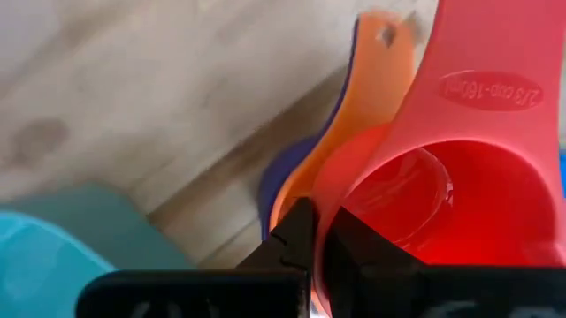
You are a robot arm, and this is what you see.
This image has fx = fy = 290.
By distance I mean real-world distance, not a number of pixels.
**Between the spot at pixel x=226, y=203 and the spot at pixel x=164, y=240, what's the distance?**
1.6 inches.

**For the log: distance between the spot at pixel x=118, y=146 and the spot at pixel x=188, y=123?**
1.6 inches.

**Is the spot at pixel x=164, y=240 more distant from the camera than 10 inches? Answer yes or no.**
No.

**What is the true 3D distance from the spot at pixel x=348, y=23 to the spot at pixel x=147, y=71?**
4.8 inches.

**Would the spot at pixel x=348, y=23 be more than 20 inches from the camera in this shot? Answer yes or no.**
No.

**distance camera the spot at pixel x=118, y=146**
6.2 inches.

